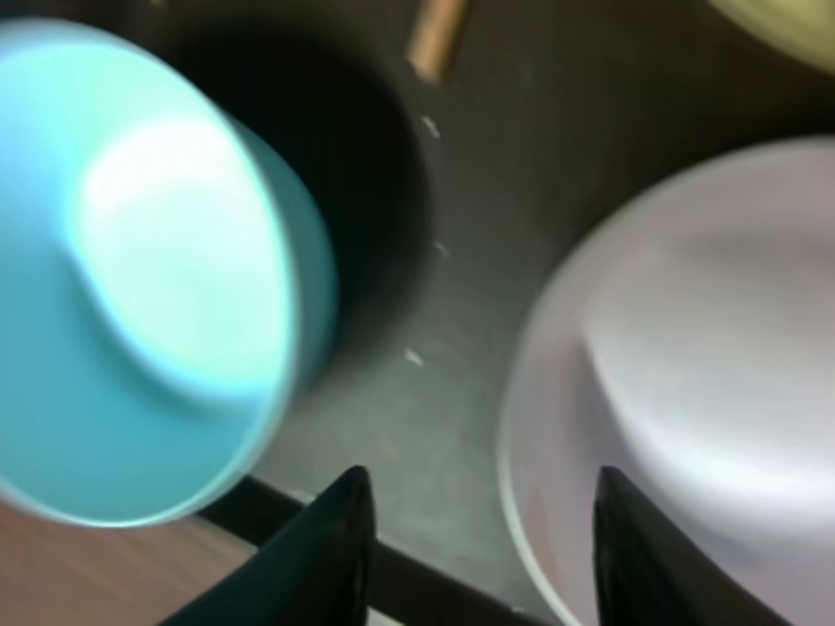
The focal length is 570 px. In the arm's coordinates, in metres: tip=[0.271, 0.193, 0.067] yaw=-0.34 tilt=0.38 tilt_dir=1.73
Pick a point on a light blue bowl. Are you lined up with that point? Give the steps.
Light blue bowl: at (131, 287)
Going straight down, the gripper lands at: (524, 406)
Gap right in the picture: about -0.128 m
Gap up in the picture: about 0.032 m
Picture right, in the arm's axes = (cos(yaw), sin(yaw)) = (cos(-0.34), sin(-0.34)) = (0.943, -0.333)
Picture up, in the arm's axes = (-sin(yaw), cos(yaw)) = (0.333, 0.943)
Move = gap right * picture right + gap up * picture up = -0.128 * (0.943, -0.333) + 0.032 * (0.333, 0.943) = (-0.110, 0.073) m
New position = tip + move = (0.271, 0.193) + (-0.110, 0.073) = (0.161, 0.266) m
Length of the move = sqrt((-0.110)^2 + 0.073^2) = 0.132 m
Lined up (within 0.02 m)? 0.132 >= 0.02, so no
